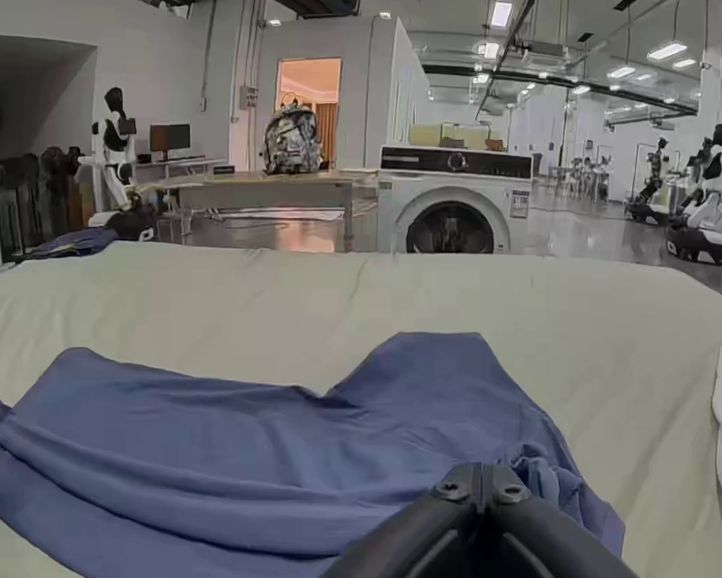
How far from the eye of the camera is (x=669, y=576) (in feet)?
0.54

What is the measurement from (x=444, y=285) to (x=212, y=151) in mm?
6190

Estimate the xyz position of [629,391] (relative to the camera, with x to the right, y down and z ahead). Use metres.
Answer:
(0.308, 0.125, 0.373)

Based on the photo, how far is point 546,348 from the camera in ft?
1.61

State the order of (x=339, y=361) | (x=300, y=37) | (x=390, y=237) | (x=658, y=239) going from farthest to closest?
(x=300, y=37) > (x=658, y=239) > (x=390, y=237) > (x=339, y=361)

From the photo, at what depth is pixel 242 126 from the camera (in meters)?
6.11

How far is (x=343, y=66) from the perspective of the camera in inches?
230.76

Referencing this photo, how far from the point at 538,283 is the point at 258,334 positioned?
0.55 m

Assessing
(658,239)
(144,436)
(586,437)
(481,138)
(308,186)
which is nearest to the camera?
(586,437)

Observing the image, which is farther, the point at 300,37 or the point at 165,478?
the point at 300,37

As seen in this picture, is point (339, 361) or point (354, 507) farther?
point (339, 361)

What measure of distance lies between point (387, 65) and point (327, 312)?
6.26 m

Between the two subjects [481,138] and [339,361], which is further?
[481,138]

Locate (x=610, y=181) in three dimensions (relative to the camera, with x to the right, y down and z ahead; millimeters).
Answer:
(4507, -2079, 6062)

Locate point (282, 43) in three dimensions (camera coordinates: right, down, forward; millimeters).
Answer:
(-1587, -4076, 5924)

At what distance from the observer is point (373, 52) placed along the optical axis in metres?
5.70

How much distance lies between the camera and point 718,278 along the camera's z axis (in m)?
2.58

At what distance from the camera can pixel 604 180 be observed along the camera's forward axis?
606.5cm

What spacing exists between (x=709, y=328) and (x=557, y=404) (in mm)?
411

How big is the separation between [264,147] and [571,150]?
676.2 cm

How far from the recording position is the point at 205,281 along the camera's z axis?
32.18 inches

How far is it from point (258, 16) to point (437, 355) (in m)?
7.22

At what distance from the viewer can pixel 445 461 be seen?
319mm
